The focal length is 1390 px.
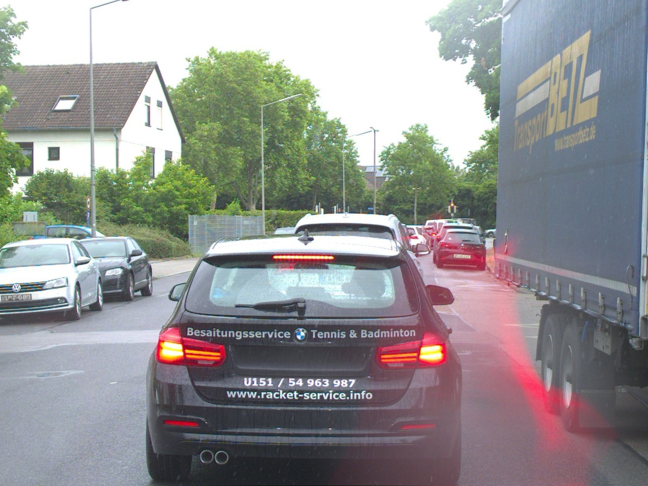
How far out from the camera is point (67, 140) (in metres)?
69.8

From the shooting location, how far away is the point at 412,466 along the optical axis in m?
7.04

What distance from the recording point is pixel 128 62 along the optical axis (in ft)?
247

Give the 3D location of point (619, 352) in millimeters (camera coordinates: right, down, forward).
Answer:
(1880, 689, 8852)

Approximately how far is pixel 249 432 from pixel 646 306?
7.22 ft

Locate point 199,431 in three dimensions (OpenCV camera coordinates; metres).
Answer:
(-0.63, 0.95, 7.02)

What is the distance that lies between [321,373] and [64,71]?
70300 millimetres

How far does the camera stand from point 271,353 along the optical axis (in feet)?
23.3

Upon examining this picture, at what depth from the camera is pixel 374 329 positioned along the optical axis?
7143 mm

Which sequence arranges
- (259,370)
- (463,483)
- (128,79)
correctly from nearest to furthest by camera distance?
1. (259,370)
2. (463,483)
3. (128,79)

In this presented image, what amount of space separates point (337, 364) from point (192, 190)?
5853 centimetres

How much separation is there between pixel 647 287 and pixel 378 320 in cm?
145

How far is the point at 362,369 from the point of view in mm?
6964

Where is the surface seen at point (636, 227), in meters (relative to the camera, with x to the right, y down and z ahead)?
(1.66, -0.08, 7.37)

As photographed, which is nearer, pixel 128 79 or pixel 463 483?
pixel 463 483

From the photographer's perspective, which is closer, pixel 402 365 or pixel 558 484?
pixel 402 365

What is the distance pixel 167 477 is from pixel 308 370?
38.1 inches

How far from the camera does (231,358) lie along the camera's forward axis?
7.11m

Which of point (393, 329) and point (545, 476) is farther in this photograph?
point (545, 476)

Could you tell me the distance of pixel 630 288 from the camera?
25.9ft

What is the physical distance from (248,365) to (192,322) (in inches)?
14.7

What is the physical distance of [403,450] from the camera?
703 cm

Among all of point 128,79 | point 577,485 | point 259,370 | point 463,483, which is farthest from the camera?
point 128,79
